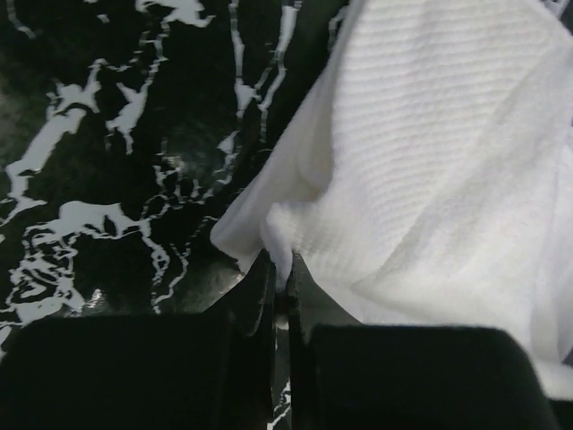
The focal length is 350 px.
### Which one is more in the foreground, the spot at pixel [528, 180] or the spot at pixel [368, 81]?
It looks like the spot at pixel [368, 81] is nearer.

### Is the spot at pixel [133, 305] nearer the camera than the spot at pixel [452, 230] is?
yes

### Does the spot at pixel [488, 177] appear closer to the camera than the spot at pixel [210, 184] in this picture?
no

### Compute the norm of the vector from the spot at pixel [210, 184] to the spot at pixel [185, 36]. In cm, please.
About 5.3 centimetres, straight-line.

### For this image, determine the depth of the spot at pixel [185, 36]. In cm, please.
Looks like 11.8 centimetres.

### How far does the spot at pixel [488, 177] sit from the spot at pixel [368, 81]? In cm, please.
They're about 10.9 centimetres apart.

